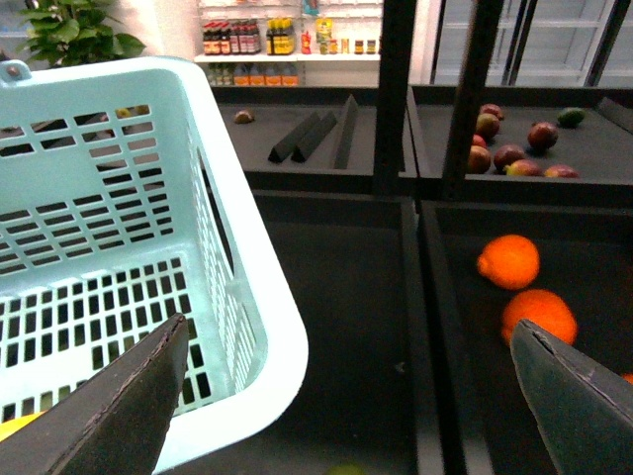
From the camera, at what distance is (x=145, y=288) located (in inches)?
15.40

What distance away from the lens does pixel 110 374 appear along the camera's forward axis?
75mm

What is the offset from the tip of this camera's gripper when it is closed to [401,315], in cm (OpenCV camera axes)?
(12.6, 9.3, 52.3)

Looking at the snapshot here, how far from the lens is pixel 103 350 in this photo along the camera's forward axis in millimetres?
347

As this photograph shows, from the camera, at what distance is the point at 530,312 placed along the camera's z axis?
55.9 centimetres

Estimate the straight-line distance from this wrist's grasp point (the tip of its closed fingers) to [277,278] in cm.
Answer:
10.5

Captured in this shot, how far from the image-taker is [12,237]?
344 millimetres

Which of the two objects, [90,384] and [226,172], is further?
[226,172]

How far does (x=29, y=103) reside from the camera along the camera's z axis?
0.285 meters

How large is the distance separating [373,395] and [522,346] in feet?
1.433

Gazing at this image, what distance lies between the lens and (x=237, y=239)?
0.699 ft

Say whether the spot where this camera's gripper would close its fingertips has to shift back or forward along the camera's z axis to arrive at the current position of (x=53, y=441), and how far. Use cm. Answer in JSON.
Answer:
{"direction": "back", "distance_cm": 3.9}

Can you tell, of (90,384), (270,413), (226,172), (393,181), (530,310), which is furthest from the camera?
(393,181)

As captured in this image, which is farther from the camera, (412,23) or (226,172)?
(412,23)

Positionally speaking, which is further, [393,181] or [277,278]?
[393,181]

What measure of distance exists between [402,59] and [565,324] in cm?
47.3

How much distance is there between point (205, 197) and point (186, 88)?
8.3 centimetres

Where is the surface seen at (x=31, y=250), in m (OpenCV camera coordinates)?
(-0.271, 0.008, 0.370)

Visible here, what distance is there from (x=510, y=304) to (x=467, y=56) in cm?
41.4

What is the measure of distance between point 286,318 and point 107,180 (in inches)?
10.38

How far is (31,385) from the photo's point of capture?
12.90 inches

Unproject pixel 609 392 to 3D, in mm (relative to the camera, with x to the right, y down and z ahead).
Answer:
(55, 28, 73)

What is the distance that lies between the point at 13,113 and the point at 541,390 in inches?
14.16

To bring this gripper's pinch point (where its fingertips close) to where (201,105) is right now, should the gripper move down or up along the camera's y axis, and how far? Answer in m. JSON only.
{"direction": "up", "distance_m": 0.119}

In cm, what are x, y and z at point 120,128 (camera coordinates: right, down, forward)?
(-15.8, -9.1, 31.4)

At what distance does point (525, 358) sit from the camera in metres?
0.095

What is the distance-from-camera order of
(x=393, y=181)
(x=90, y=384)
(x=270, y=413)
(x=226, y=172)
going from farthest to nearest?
(x=393, y=181) → (x=226, y=172) → (x=270, y=413) → (x=90, y=384)
